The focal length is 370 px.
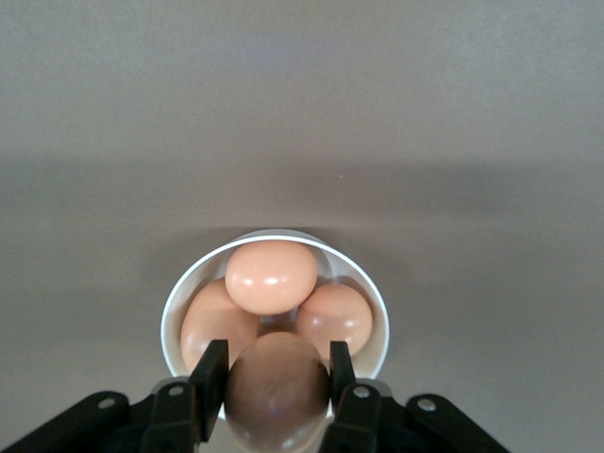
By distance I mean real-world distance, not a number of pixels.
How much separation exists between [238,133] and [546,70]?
0.173 metres

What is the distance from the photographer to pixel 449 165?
212 millimetres

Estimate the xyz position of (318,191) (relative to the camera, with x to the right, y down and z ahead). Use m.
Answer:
(0.008, -0.021, 0.213)

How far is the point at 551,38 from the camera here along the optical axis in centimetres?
19.4

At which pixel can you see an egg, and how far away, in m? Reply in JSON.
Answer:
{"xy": [278, 386], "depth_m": 0.137}

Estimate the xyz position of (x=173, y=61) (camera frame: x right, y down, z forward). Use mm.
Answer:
(-68, -86, 188)

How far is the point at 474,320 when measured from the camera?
246 millimetres

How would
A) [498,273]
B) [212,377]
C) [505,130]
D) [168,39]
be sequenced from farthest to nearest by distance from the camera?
[498,273] > [505,130] > [168,39] > [212,377]

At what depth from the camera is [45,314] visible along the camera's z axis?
0.229 meters

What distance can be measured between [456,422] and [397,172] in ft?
0.465

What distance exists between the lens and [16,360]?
23.9cm

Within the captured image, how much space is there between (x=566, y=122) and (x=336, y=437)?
0.713ft

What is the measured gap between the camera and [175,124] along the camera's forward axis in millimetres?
197

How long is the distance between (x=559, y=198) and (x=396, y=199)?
10.2cm

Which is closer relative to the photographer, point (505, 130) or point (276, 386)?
point (276, 386)

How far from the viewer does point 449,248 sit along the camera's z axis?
229 millimetres

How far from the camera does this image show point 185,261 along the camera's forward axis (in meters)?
0.223

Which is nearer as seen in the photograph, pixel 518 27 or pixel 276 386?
pixel 276 386
